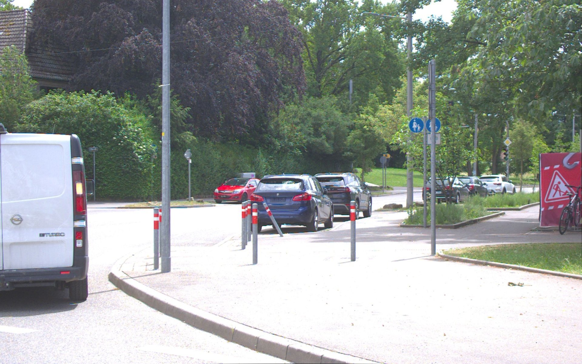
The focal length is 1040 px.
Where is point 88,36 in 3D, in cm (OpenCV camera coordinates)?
(-1153, -809, 5976)

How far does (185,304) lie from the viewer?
35.8ft

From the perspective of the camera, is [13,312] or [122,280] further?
[122,280]

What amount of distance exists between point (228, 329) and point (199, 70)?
52.4 metres

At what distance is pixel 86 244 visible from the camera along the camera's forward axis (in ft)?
36.8

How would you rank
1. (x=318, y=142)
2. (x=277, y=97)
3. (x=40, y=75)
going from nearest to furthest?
1. (x=40, y=75)
2. (x=277, y=97)
3. (x=318, y=142)

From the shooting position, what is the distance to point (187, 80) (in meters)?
60.0

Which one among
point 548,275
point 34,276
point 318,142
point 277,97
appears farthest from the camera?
point 318,142

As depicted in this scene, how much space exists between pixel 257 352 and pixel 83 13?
56709mm

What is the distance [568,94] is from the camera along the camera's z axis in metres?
16.9

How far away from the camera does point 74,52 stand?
62.3 metres

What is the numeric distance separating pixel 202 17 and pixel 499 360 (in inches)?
2347

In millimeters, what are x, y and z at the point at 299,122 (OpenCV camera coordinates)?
(783, -4041, 76108)

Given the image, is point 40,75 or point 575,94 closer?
point 575,94

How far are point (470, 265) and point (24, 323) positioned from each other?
691cm

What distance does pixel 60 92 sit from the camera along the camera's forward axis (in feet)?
185

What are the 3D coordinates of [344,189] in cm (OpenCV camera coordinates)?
(186, 36, 3503)

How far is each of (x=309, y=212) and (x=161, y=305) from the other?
630 inches

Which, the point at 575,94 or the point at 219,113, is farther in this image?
the point at 219,113

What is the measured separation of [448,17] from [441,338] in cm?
2264

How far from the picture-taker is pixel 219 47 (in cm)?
6085

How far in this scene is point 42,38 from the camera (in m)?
61.0

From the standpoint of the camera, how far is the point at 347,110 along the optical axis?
77.3 m
